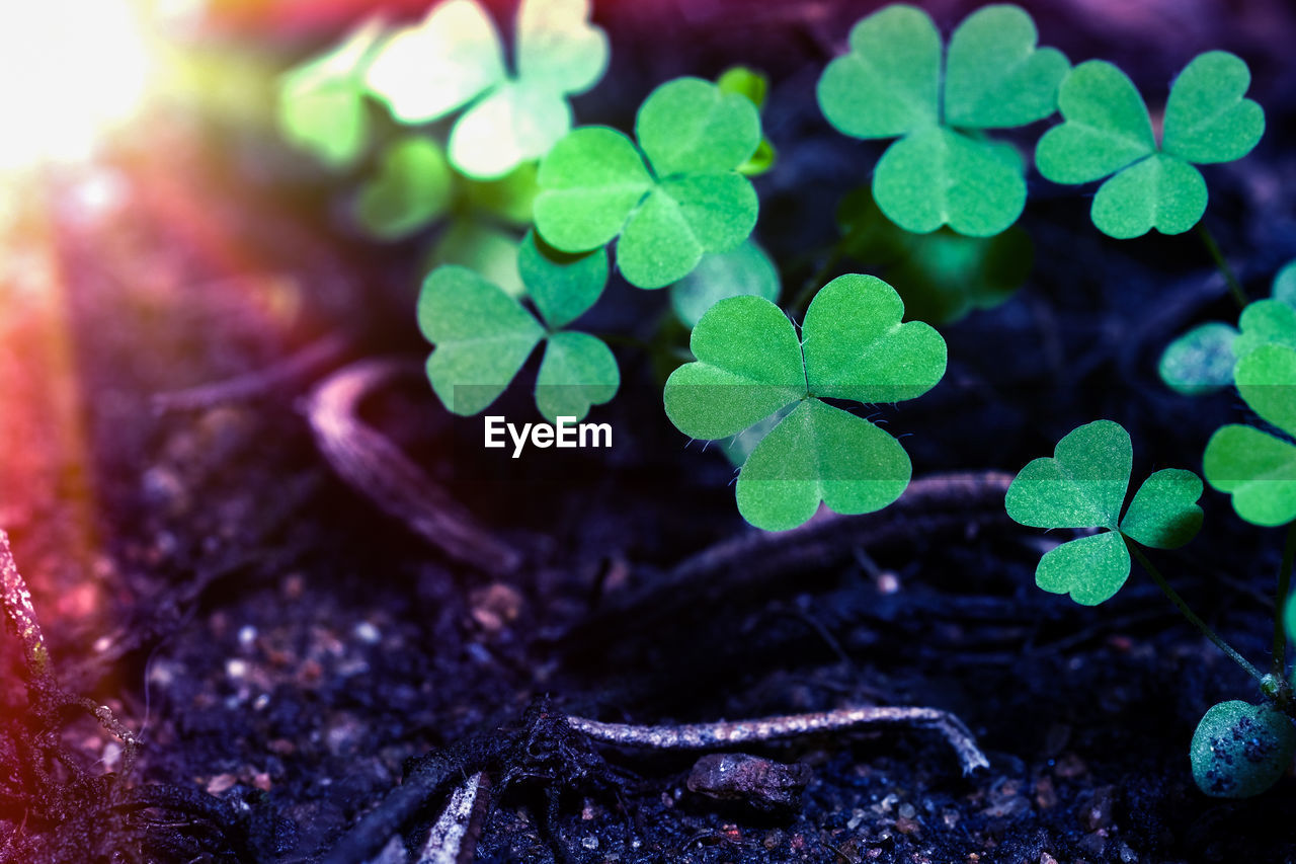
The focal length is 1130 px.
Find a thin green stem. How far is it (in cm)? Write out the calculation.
Position in the image: (1191, 613)
Edges: (1125, 540), (1259, 680)
Size in the image = √((1259 − 1125)² + (680 − 540)²) = 194 px
Actual size ≈ 1.3 cm
Depth = focal length × actual size / size in the image = 1130 × 1.3 / 194 = 7.6 cm
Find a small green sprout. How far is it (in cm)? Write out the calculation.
Position in the image: (802, 380)
Edges: (694, 438), (943, 341)
Size in the image = √((943 − 694)² + (438 − 341)²) = 267 px
Actual size ≈ 1.8 cm
Depth = focal length × actual size / size in the image = 1130 × 1.8 / 267 = 7.6 cm
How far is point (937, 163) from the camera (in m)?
0.090
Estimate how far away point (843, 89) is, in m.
0.092
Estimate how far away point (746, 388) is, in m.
0.079
